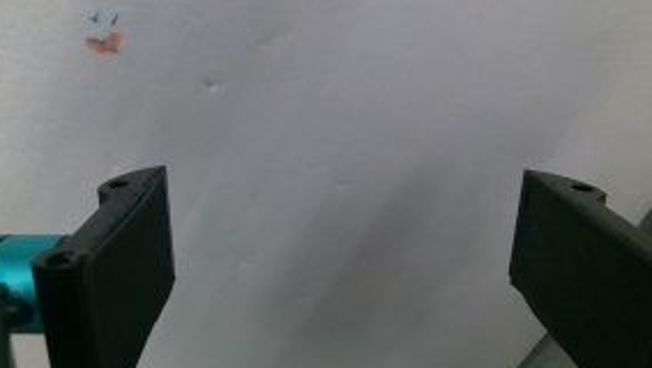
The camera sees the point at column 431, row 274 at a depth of five inches.
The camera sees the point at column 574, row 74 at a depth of five inches.
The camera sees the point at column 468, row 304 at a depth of five inches.
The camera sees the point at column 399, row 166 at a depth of five inches.
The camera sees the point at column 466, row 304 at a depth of five inches.
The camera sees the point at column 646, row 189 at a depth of five inches.
